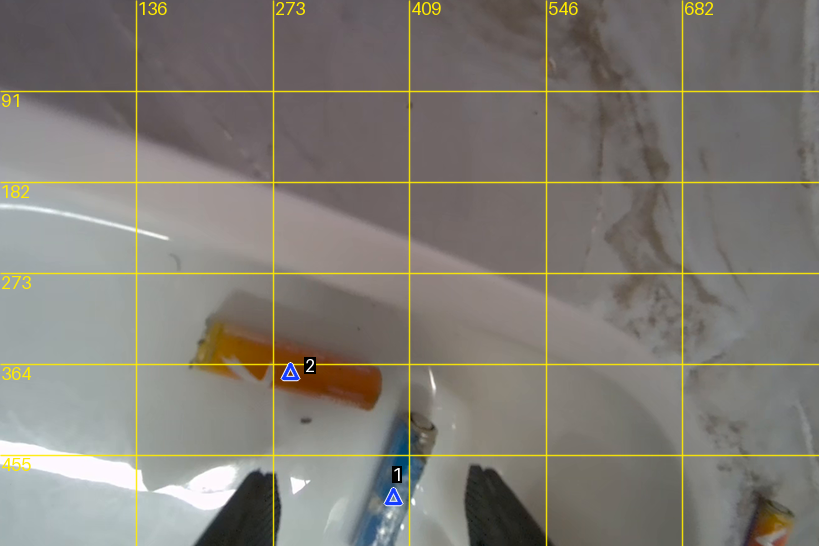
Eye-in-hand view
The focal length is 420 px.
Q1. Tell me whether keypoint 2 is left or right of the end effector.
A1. left

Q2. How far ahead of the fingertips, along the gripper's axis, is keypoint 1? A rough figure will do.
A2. 12 mm

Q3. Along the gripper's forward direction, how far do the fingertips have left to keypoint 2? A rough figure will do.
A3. 14 mm

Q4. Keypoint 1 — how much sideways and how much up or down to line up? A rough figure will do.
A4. right 5 mm, down 18 mm

